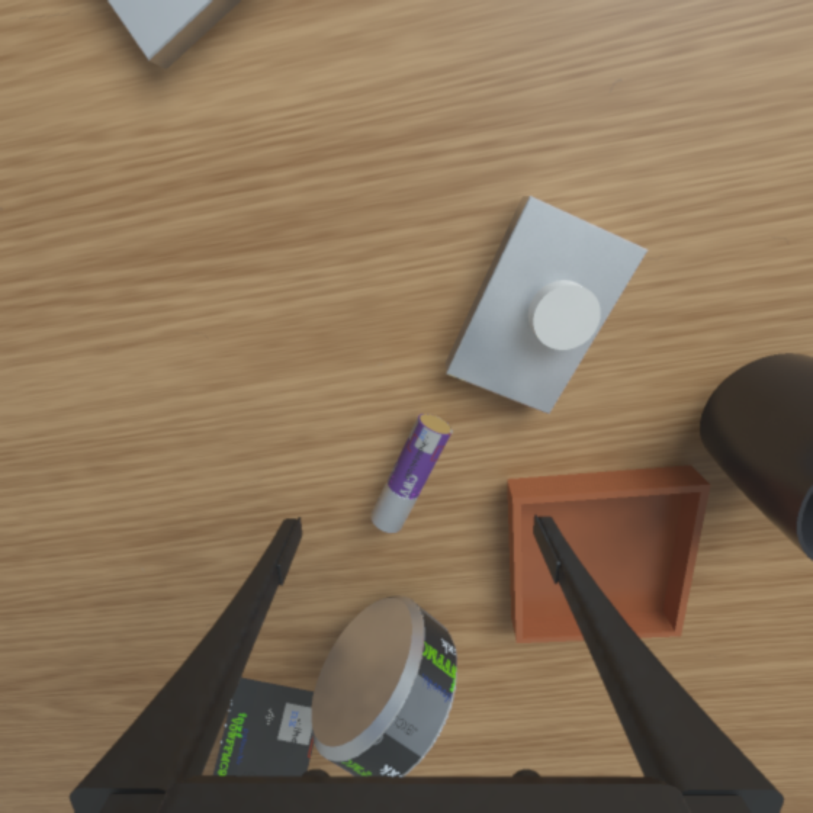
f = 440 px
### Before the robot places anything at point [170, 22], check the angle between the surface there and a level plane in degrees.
0

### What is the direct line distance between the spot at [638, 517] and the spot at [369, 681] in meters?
0.166

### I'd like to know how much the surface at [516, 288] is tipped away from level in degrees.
0

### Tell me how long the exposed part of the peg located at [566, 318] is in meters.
0.011

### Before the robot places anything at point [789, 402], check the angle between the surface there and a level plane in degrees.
87

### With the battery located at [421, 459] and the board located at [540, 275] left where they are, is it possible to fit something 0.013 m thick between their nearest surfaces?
yes

